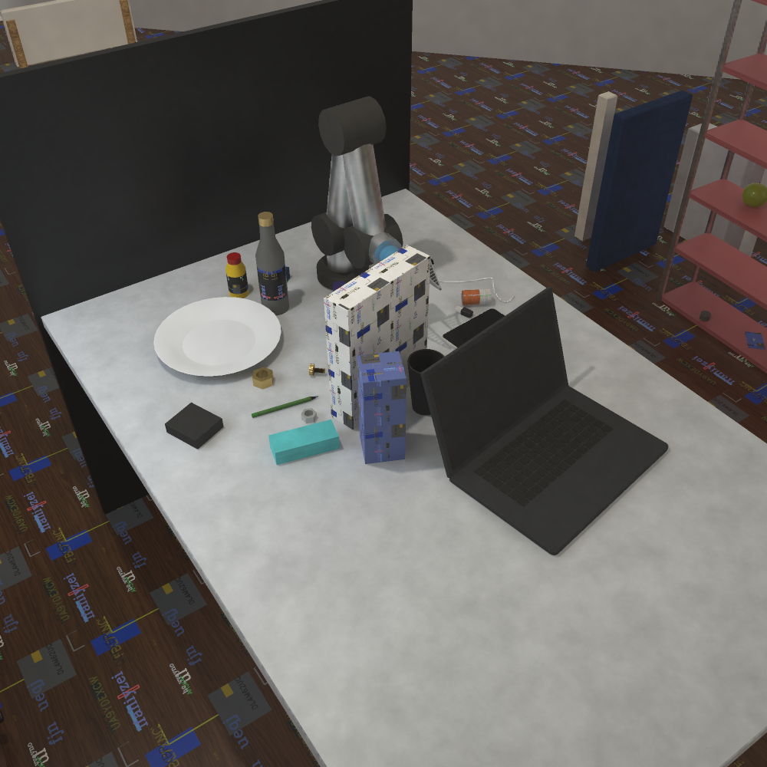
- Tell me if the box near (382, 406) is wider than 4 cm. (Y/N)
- Y
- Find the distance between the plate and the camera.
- 179 cm
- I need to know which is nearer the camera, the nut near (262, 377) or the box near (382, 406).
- The box
